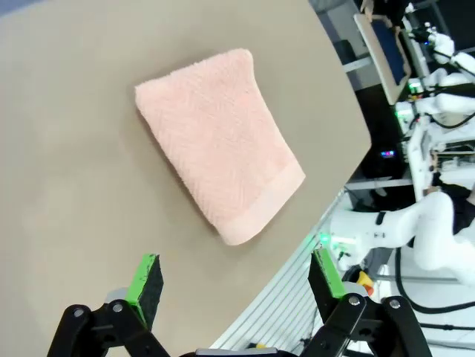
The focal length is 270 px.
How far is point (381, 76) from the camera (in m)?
1.37
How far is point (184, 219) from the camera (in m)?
0.38
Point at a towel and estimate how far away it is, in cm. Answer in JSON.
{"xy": [219, 137], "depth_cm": 35.4}
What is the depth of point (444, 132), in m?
2.18
